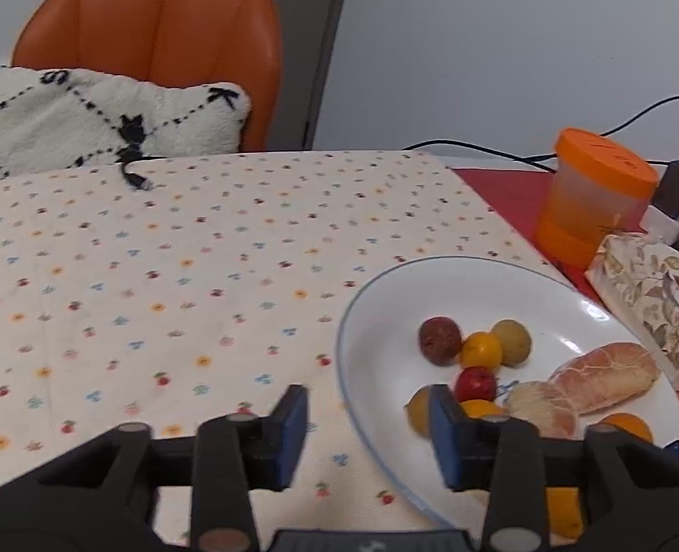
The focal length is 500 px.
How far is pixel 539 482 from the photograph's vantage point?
0.07 metres

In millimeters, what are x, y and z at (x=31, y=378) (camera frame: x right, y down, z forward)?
(-153, 50, 208)

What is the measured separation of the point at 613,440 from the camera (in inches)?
3.32

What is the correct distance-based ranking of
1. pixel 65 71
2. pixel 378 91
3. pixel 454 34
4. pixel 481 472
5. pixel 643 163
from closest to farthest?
pixel 481 472, pixel 643 163, pixel 65 71, pixel 454 34, pixel 378 91

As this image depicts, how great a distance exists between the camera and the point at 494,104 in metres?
1.01

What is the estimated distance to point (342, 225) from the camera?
0.37 metres

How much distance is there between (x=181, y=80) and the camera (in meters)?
0.73

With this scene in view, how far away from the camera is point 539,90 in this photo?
89.8 cm

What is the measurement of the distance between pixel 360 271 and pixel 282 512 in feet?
0.58

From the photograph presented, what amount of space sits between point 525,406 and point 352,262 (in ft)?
0.50

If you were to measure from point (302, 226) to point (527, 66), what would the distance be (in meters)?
0.80

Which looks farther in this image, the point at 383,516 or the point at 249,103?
the point at 249,103

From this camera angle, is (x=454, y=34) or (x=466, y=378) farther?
(x=454, y=34)

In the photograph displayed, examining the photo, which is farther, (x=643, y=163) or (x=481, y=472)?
(x=643, y=163)

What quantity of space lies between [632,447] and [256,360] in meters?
0.20

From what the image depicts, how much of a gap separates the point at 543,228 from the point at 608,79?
21.65 inches

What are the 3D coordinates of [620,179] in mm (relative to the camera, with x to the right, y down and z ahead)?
(219, -77, 341)

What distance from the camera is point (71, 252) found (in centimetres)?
28.7

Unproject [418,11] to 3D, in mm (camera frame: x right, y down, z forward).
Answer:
(198, -699, 1171)

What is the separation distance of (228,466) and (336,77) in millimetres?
1649

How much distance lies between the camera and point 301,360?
0.844ft

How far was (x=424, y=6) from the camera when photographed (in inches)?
45.25

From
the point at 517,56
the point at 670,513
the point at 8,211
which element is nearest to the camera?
the point at 670,513
